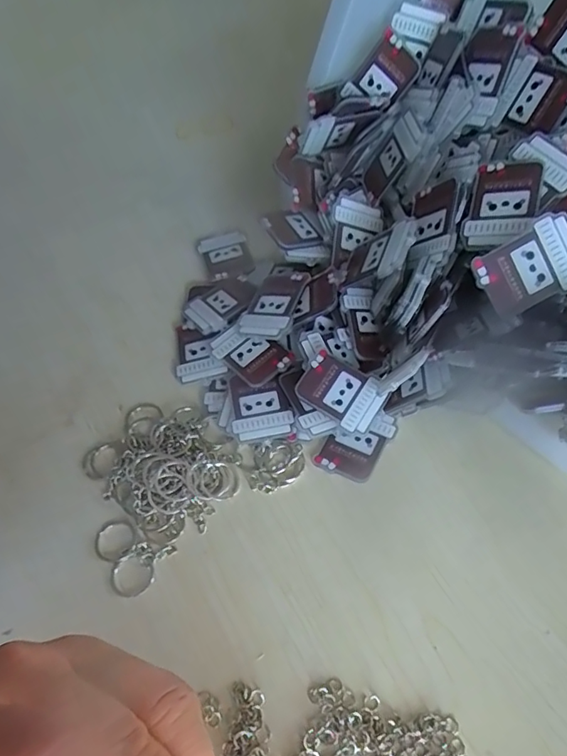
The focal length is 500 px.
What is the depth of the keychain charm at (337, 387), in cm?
31.3
